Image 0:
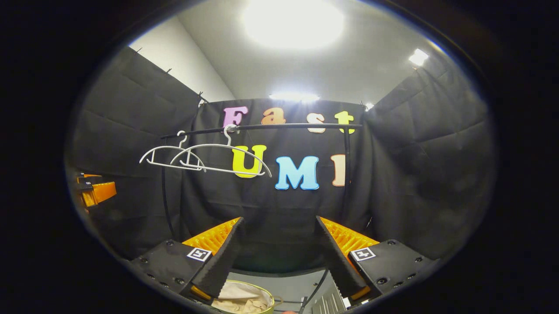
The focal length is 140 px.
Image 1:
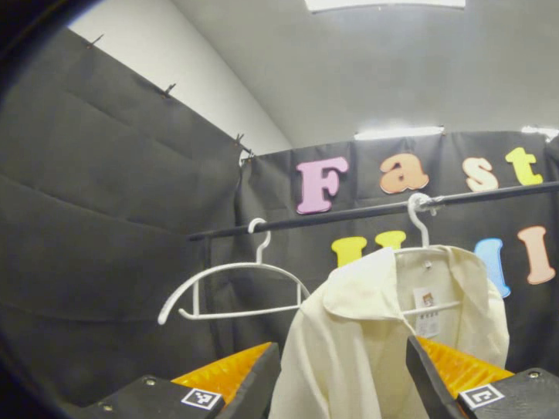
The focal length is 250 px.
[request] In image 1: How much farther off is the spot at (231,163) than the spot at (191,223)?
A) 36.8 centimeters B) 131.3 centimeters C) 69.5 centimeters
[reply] A) 36.8 centimeters
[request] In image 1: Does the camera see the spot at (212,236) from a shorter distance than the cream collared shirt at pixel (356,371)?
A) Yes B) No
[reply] B) No
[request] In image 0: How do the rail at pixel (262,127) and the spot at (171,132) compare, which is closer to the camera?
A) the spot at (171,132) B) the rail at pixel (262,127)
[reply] B) the rail at pixel (262,127)
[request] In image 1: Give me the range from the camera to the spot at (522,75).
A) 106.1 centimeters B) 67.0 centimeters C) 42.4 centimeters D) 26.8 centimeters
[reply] A) 106.1 centimeters
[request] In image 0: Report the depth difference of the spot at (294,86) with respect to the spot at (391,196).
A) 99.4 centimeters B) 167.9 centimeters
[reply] B) 167.9 centimeters
